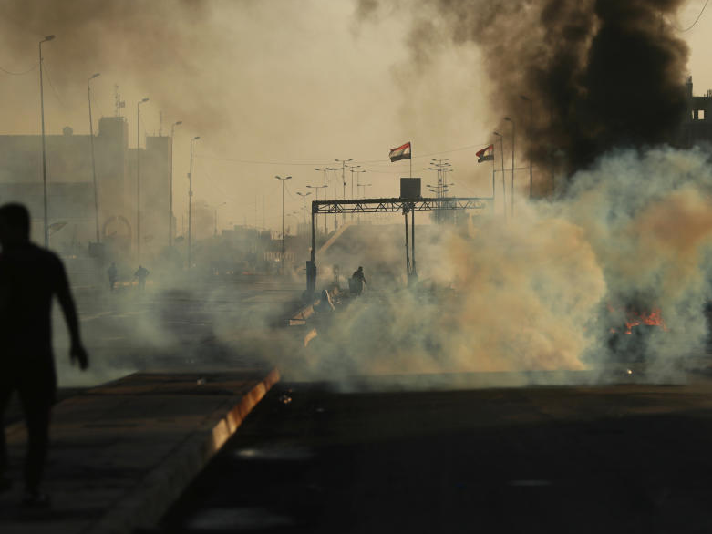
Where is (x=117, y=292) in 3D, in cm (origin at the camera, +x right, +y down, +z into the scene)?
(-1265, 133, 6022)

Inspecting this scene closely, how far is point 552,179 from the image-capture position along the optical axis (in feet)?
118

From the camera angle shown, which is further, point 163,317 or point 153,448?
point 163,317

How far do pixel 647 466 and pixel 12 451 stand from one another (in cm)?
481

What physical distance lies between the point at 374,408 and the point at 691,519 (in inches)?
245

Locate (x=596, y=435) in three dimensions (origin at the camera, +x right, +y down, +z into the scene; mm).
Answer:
(2173, 1519, 10232)

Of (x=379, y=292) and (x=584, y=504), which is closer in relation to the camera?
(x=584, y=504)

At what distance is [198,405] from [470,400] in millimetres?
3284

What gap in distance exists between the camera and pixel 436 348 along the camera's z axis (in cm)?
2074

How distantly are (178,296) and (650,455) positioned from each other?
47.5 metres

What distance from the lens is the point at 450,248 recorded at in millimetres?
22143

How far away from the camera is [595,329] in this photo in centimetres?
2033

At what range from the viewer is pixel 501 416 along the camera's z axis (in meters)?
11.7

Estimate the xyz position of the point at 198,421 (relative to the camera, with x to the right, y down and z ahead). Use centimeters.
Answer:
(-146, 143, 1051)

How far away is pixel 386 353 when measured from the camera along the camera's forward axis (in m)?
20.8

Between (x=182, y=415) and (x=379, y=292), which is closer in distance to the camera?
(x=182, y=415)

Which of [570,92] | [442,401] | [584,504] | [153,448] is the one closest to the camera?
[584,504]

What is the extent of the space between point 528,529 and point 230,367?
11.3 metres

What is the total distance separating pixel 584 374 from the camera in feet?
54.0

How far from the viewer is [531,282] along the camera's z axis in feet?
67.1

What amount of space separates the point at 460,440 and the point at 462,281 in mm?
11630

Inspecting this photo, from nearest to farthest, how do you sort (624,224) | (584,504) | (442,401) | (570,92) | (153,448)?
(584,504) < (153,448) < (442,401) < (624,224) < (570,92)

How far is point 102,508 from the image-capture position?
21.1ft
